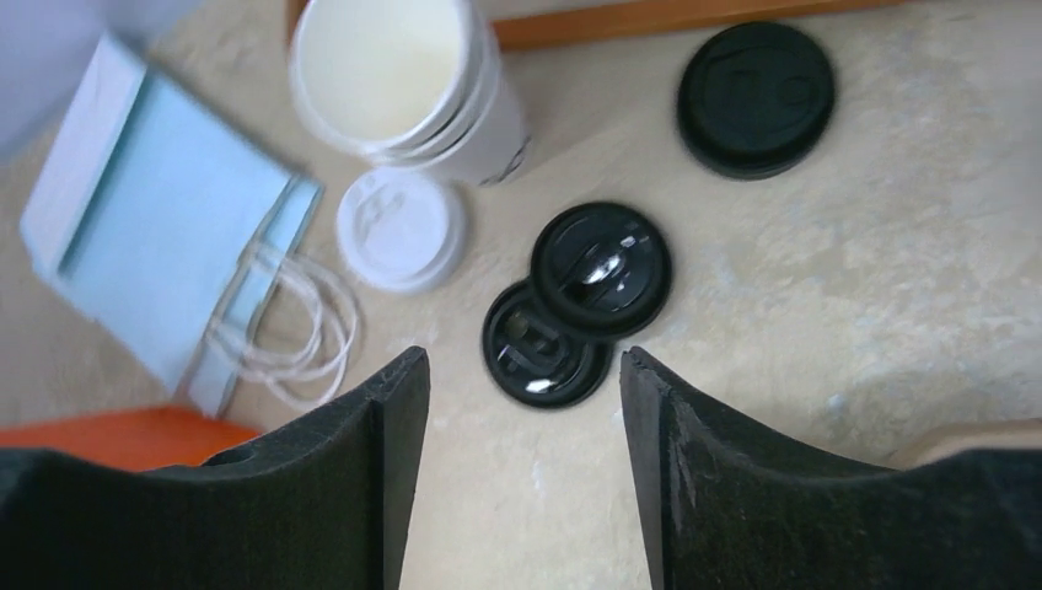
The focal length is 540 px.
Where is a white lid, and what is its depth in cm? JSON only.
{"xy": [399, 215], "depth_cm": 35.9}
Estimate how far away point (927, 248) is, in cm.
29.3
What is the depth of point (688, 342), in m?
0.330
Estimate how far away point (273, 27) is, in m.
0.426
